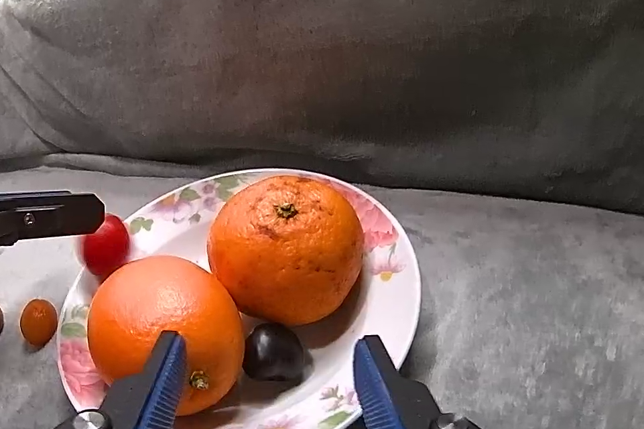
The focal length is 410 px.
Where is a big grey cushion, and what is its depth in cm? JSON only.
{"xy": [364, 30], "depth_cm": 19.9}
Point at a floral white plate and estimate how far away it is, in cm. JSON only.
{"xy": [391, 298], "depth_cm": 17.2}
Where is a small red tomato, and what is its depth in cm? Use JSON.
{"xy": [106, 244], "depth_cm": 20.0}
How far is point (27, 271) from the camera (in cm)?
27.7
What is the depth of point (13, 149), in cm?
39.6
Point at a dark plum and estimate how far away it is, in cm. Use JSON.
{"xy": [274, 352], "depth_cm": 16.6}
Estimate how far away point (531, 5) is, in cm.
15.4
